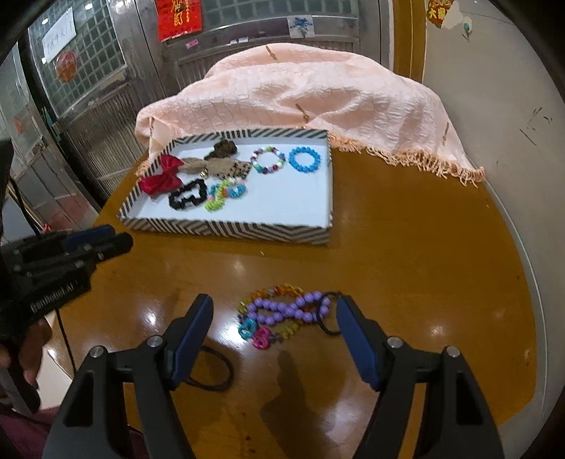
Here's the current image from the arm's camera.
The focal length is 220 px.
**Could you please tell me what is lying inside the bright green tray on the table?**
The tray is white, not green; it holds bracelets and hair accessories.

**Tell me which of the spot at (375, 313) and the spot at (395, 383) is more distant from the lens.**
The spot at (375, 313).

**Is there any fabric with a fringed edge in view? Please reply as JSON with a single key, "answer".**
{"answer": "yes"}

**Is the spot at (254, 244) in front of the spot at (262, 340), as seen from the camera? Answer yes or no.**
No.

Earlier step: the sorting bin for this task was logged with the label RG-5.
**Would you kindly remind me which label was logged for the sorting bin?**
RG-5

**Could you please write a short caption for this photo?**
Colourful bracelets and hair accessories lie on a wooden table and in a white tray, with black gripper jaws in the foreground.

